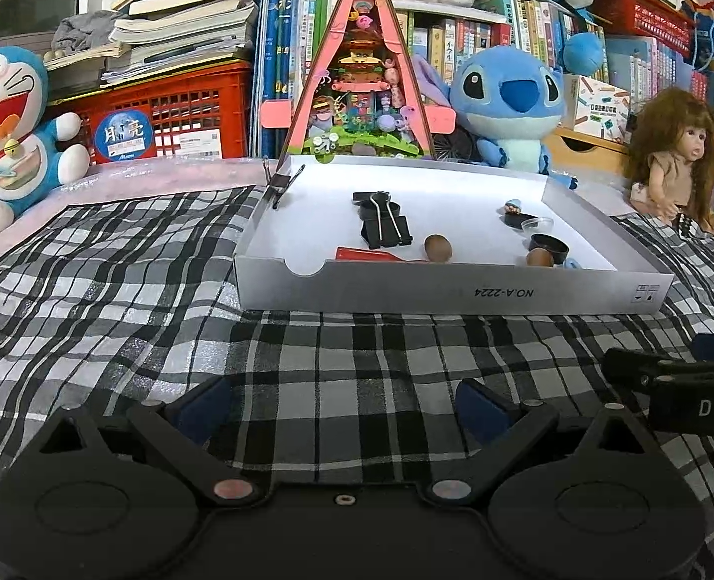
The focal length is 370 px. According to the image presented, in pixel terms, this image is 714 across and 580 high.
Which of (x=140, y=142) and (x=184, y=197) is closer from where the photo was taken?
(x=184, y=197)

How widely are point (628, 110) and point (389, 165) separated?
0.473m

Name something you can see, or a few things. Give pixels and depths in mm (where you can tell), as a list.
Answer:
- white shallow box (447, 292): 191 mm
- black binder clip (387, 224): 267 mm
- pink triangular toy house (360, 77): 357 mm
- clear cup (537, 225)
- Doraemon plush (3, 132)

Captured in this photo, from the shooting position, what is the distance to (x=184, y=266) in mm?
222

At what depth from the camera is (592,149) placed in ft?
1.577

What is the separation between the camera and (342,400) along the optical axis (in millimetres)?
151

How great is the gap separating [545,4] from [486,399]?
25.17 inches

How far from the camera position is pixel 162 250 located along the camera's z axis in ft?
0.792

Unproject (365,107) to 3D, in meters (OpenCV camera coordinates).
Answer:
(0.011, -0.200, 0.375)

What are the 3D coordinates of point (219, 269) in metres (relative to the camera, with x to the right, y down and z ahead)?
(-0.085, -0.013, 0.219)

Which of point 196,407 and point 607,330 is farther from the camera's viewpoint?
point 607,330

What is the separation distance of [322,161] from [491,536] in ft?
1.210

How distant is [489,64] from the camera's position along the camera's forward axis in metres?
0.349

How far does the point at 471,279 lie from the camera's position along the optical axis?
18.8cm

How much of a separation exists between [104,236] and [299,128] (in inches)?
8.96

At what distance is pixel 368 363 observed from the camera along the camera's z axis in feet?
0.557

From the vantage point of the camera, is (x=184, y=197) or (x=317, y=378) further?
(x=184, y=197)

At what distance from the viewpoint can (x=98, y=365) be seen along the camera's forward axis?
146 millimetres
